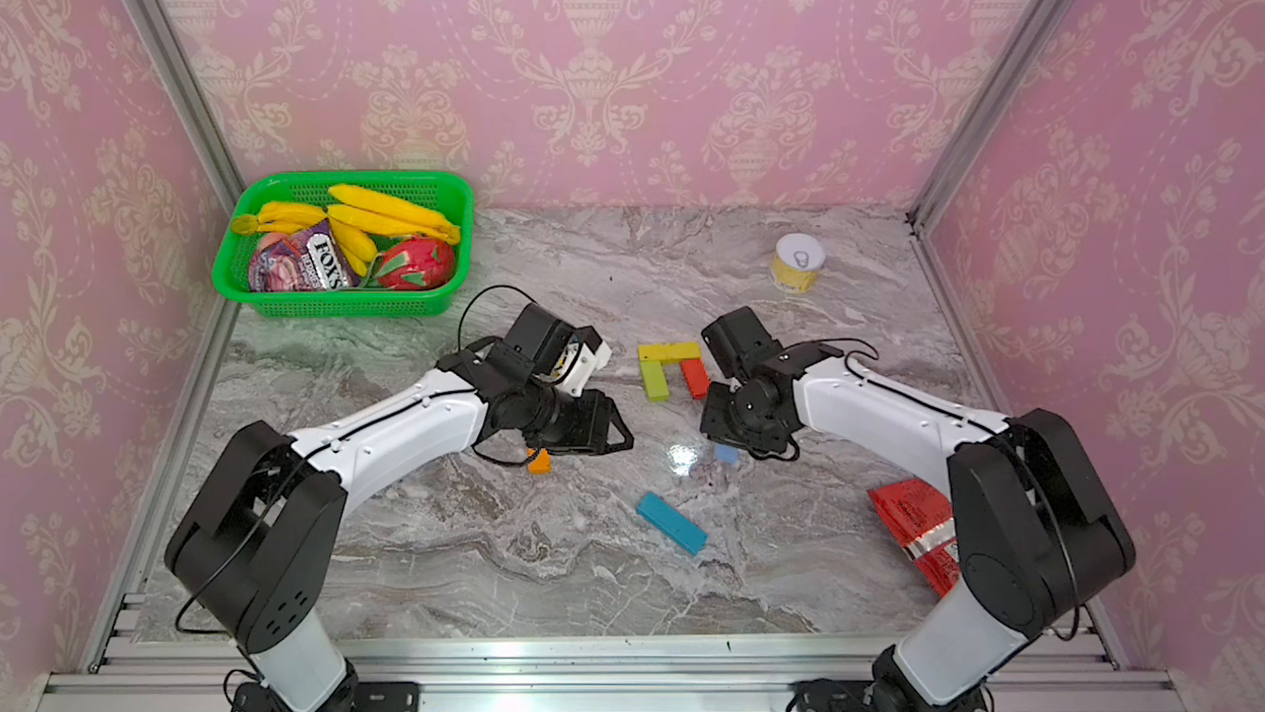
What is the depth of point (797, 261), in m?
1.092
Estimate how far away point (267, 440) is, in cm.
48.9
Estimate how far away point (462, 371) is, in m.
0.645
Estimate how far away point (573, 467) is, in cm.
94.2
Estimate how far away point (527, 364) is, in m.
0.696
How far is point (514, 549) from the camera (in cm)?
87.4
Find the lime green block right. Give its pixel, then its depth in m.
(652, 359), 1.033 m
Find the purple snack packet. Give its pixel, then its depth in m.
(312, 261), 1.074 m
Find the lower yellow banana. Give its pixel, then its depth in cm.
(358, 252), 111.3 cm
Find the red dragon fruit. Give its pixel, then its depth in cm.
(412, 263), 105.3 cm
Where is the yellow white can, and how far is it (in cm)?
(797, 256), 109.9 cm
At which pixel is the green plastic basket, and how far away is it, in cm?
(234, 265), 107.5 cm
